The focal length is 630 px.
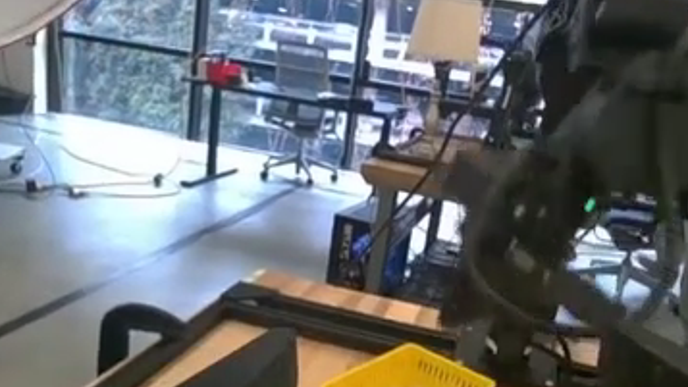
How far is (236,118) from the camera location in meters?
5.170

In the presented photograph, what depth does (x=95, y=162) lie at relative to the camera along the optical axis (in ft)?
15.892

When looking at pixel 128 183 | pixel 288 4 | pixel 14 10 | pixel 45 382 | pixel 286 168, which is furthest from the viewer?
pixel 286 168

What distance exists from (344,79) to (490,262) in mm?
4514

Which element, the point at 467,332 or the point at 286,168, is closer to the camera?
the point at 467,332

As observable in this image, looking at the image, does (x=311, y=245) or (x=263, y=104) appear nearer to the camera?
(x=311, y=245)

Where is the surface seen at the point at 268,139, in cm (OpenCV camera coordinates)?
(-58.9, -42.3, 511.8)

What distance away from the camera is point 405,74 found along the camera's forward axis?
4668 millimetres

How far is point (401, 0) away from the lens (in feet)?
15.135

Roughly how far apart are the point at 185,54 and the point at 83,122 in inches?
44.82

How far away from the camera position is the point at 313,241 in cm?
384.9

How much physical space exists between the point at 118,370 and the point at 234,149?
4.673 metres

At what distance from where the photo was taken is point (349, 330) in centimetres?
80.3

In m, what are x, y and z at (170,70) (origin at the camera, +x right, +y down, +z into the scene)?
(-1.369, -0.973, 5.198)

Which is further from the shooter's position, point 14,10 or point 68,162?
point 68,162

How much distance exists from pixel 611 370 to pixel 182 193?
4.602 meters

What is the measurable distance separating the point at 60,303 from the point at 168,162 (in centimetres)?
256.5

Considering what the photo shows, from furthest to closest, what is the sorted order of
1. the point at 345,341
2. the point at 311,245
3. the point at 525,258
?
the point at 311,245
the point at 345,341
the point at 525,258

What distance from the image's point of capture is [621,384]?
0.092 meters

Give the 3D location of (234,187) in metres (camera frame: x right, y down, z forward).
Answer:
(-0.819, -0.036, 4.829)

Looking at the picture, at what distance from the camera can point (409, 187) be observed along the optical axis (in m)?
2.049

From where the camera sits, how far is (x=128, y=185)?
14.669ft

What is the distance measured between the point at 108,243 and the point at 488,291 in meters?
3.304
